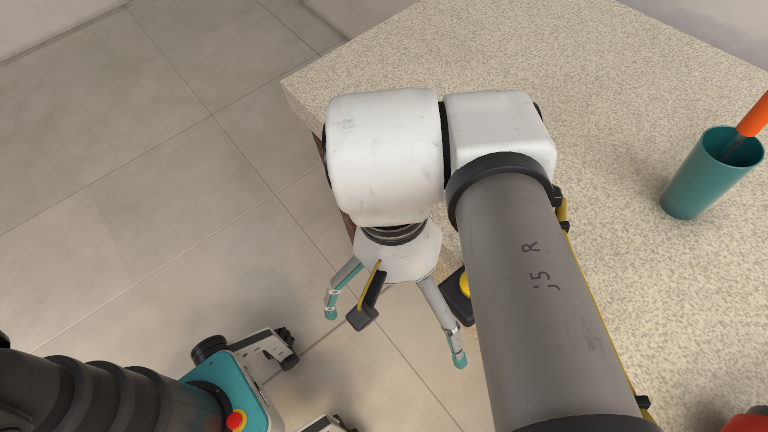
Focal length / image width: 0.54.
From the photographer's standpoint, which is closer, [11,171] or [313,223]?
[313,223]

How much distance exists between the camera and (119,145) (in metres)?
1.930

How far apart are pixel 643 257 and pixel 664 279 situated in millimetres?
37

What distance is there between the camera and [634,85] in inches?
29.83

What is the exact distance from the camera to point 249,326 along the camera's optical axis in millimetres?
1419

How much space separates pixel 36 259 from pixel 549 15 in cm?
194.6

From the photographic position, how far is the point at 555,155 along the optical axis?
0.231 metres

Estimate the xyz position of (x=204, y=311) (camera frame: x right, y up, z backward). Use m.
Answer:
(-0.617, -0.328, -1.464)

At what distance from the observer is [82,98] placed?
2.133 m

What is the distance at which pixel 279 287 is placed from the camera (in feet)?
4.860

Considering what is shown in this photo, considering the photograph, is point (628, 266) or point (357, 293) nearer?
point (628, 266)

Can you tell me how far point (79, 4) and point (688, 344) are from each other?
3147 mm

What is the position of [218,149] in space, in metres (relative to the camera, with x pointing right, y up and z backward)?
(-0.721, 0.290, -1.854)

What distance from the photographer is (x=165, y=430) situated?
2.263 feet

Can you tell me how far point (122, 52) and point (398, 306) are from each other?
6.836 ft

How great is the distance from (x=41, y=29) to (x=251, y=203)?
6.095 ft

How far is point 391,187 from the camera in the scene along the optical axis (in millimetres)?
263

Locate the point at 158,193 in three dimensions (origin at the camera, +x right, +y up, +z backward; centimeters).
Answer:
(-93.2, 9.3, -175.9)

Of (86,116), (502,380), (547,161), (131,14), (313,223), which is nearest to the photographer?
(502,380)

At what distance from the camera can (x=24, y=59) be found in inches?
93.02

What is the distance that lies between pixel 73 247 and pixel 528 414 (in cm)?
197.5

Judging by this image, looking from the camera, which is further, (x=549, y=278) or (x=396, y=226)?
(x=396, y=226)

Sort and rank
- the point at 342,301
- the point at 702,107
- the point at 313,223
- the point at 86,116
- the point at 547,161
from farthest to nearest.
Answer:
the point at 86,116, the point at 313,223, the point at 342,301, the point at 702,107, the point at 547,161
